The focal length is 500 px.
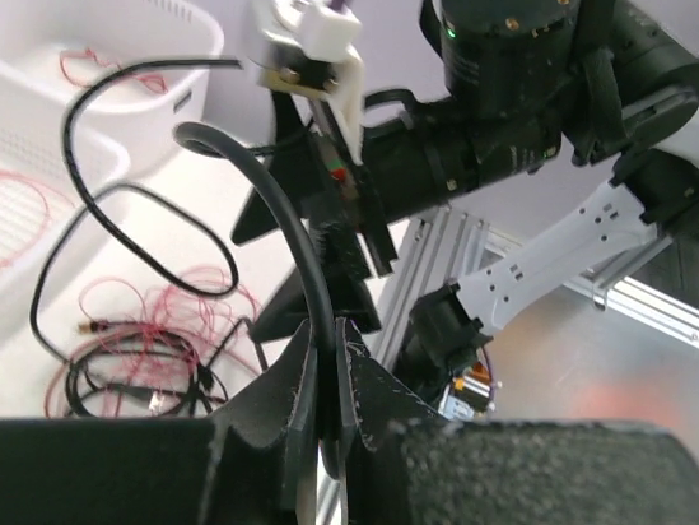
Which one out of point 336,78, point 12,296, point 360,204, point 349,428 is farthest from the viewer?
point 12,296

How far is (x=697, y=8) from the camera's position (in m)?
0.61

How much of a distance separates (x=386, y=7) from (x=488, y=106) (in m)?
0.50

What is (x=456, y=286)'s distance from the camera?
0.55m

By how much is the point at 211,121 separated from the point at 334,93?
70.9 centimetres

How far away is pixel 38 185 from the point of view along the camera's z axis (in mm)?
657

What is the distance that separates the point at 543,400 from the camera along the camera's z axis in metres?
0.69

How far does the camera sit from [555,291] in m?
0.81

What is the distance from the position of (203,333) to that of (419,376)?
0.894 ft

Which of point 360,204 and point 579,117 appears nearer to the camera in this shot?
point 360,204

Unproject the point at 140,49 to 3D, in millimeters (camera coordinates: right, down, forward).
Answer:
(-345, -352, 813)

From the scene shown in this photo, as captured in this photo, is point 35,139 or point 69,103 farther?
point 35,139

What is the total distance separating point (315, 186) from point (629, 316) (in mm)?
709

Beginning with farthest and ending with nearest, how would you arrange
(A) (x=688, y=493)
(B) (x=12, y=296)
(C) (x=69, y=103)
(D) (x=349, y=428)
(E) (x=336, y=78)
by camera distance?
1. (C) (x=69, y=103)
2. (B) (x=12, y=296)
3. (E) (x=336, y=78)
4. (D) (x=349, y=428)
5. (A) (x=688, y=493)

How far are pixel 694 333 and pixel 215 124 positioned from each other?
0.90 metres

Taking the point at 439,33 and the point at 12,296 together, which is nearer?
the point at 439,33

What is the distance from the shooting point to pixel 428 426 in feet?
0.11

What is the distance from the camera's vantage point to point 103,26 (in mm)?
805

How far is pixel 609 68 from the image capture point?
0.25 meters

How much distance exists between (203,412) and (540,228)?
597 millimetres

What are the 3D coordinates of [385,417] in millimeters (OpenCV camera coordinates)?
(5, 24, 77)

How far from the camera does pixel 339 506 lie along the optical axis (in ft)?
1.73

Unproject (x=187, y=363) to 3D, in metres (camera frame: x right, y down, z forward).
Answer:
(-0.189, 0.118, 0.574)
